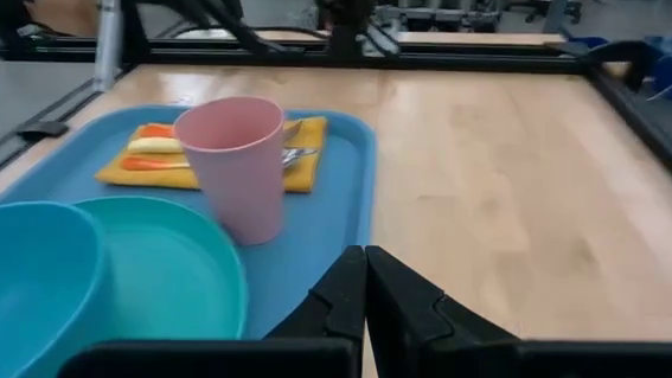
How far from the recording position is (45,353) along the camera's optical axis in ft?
0.532

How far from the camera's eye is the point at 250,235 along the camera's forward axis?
32.1 cm

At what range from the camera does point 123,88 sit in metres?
0.605

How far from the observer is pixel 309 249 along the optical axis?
12.95 inches

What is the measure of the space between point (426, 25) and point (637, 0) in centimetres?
274.6

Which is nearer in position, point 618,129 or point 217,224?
point 217,224

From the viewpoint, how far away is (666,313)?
28.1 centimetres

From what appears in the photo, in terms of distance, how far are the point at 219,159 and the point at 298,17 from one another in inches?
121.92

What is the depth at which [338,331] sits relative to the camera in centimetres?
6.0

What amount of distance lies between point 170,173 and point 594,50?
61.9 centimetres

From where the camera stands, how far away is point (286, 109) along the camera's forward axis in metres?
0.490

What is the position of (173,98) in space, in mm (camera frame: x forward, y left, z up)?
(569, 243, 134)

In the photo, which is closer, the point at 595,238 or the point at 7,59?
the point at 595,238

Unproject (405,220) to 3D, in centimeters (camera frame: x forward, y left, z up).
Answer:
(35.8, -6.4, -3.0)

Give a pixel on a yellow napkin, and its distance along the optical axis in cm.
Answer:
(304, 168), 39.8 cm

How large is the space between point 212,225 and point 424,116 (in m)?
0.323

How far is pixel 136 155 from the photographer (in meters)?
0.426
